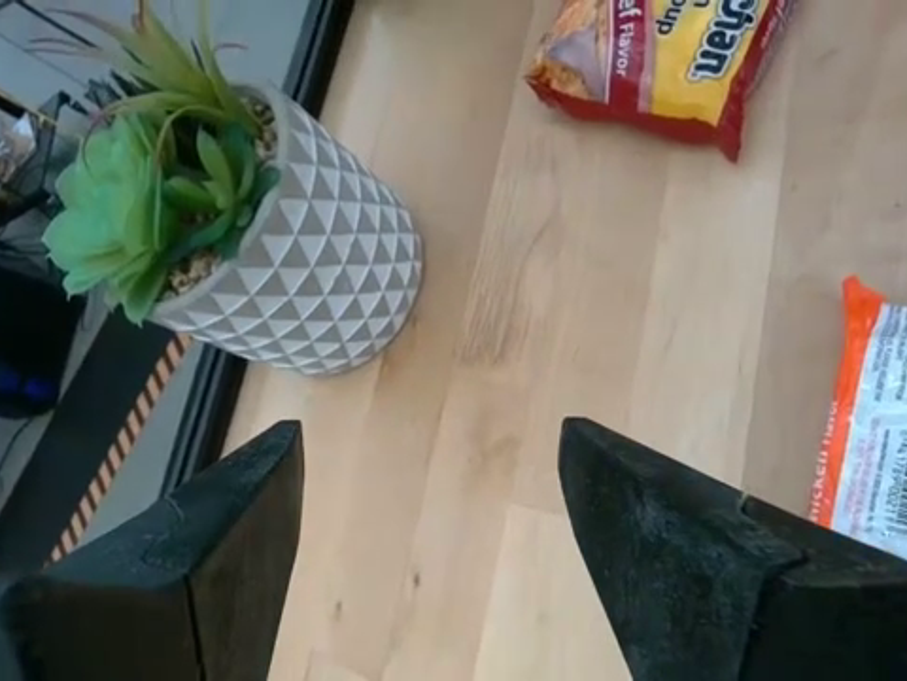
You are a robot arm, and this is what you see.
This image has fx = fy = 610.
Q1. To make the orange-white packet at <898, 462>'s bounding box enclose the red-and-yellow Maruchan packet at <650, 65> as well, do you extend it on the left or right side? Format: JSON
A1. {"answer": "left"}

Q2. Ranking the objects by how close they appear to the image's bottom edge, closest first, does the red-and-yellow Maruchan packet at <650, 65> rank above the orange-white packet at <898, 462>? Format: JSON
A2. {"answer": "no"}

Q3. In the camera's view, shifting the gripper which way, left or right, would widen the sideways gap to the red-and-yellow Maruchan packet at <650, 65>? Format: JSON
A3. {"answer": "left"}

Q4. Which of the red-and-yellow Maruchan packet at <650, 65> or the orange-white packet at <898, 462> leaves more empty space between itself and the bottom of the image? Format: JSON
A4. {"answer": "the red-and-yellow Maruchan packet"}

